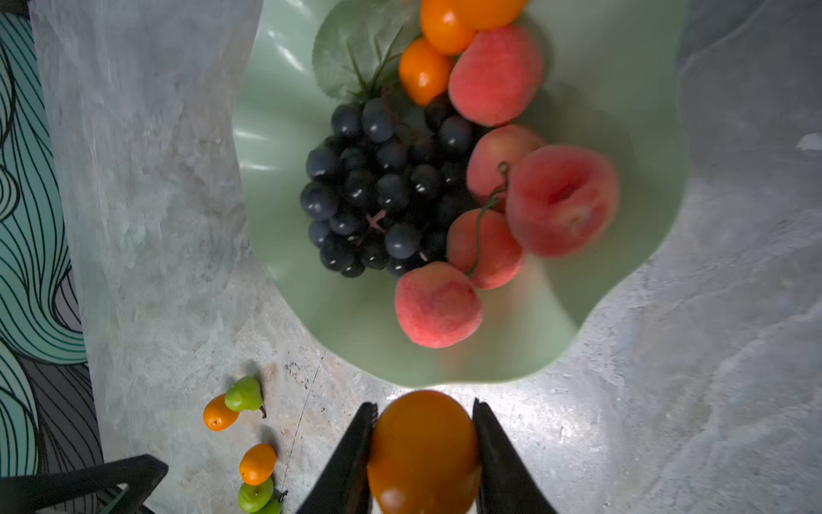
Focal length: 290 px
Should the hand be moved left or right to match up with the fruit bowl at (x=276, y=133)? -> Left
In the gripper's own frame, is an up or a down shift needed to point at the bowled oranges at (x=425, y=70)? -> Up
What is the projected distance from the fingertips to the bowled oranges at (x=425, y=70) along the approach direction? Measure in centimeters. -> About 12.4 centimeters
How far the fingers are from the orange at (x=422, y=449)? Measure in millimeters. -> About 20 millimeters
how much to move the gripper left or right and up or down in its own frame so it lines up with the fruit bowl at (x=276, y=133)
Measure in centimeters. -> Left: 9.0 centimeters / up: 6.9 centimeters
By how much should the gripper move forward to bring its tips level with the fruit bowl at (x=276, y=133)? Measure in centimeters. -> About 13.4 centimeters
